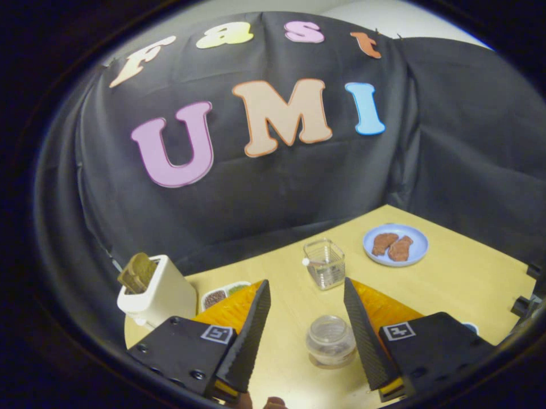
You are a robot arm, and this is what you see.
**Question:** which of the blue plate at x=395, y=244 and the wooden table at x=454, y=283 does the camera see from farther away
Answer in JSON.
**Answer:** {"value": "blue plate"}

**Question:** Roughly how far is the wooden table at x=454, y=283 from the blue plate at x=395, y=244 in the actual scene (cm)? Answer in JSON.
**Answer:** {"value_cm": 22.9}

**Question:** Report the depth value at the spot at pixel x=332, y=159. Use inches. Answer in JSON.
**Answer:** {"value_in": 26.6}

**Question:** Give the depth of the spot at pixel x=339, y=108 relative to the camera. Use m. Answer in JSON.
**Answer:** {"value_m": 0.618}

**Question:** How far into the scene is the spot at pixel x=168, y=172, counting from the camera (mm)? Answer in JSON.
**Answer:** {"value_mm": 524}

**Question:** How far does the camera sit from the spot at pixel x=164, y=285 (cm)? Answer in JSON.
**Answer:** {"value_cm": 29.4}

